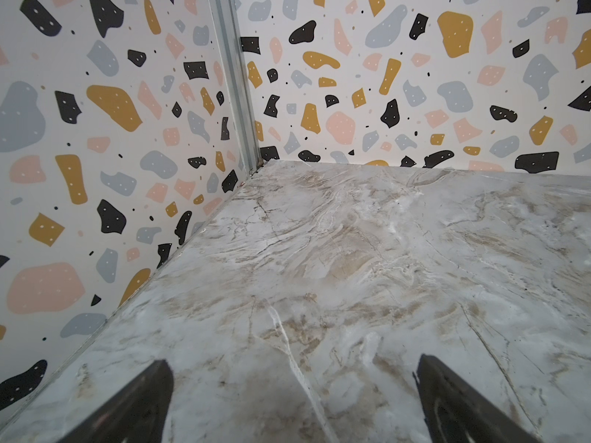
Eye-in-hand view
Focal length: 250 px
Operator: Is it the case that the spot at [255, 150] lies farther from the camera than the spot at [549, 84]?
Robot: Yep
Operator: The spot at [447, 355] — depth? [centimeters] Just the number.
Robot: 19
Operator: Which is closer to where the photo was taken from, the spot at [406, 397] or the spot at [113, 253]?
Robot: spot at [406, 397]
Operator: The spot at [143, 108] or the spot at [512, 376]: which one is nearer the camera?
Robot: spot at [512, 376]
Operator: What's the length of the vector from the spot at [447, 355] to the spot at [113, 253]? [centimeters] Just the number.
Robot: 38
